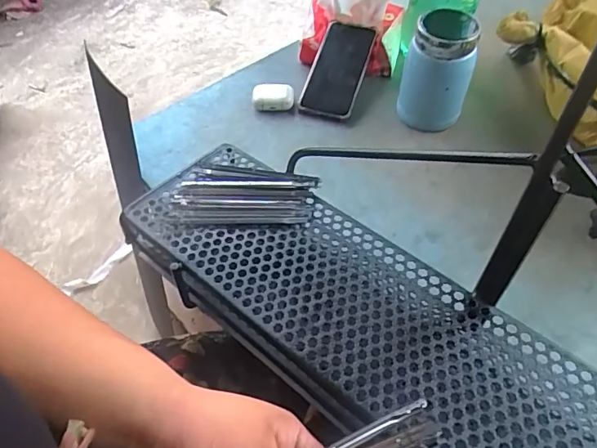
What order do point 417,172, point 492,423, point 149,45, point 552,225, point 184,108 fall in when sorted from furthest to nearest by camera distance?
point 149,45
point 184,108
point 417,172
point 552,225
point 492,423

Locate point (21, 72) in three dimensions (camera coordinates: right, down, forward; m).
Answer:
(-0.831, -0.455, 1.412)

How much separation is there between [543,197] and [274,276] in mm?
219

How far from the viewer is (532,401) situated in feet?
1.118

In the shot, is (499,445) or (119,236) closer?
(499,445)

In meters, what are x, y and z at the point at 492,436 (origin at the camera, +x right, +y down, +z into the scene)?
(0.135, 0.148, 0.328)

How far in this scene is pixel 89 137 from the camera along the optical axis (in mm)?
1278

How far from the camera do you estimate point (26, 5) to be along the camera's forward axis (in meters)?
1.568

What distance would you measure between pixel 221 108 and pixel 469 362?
48.6 cm

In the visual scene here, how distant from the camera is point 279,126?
2.205 ft

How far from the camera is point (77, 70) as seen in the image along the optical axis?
4.630 ft

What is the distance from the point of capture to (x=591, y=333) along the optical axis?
18.26 inches

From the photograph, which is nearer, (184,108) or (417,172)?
(417,172)

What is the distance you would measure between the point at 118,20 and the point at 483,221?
1.485 m

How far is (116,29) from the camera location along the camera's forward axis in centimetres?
157.3

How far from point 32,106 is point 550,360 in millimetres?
1445

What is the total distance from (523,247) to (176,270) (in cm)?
28.4

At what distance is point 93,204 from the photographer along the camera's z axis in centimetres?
116.2

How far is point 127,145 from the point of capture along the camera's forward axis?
0.589 meters

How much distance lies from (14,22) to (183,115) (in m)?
1.225

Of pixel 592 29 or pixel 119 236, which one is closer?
pixel 592 29

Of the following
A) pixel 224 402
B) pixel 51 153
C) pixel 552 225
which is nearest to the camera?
pixel 224 402

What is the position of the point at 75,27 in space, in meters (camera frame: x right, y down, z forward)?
(-0.712, -0.627, 1.501)
